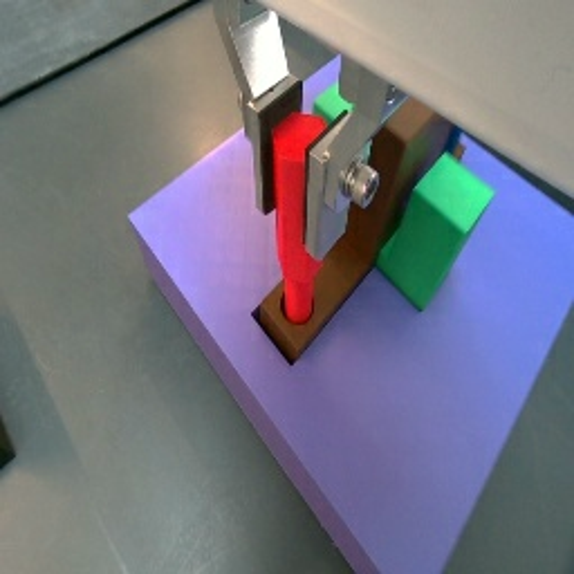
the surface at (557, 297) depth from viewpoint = 0.22 meters
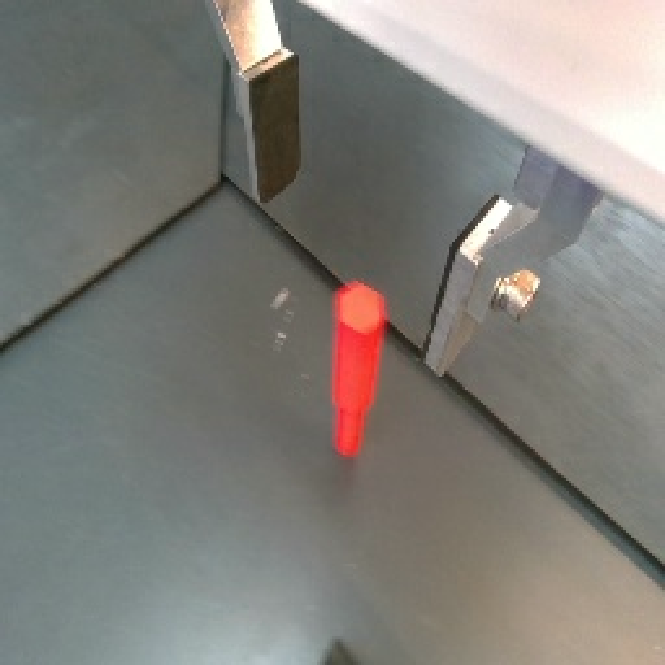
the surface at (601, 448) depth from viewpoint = 0.23 meters
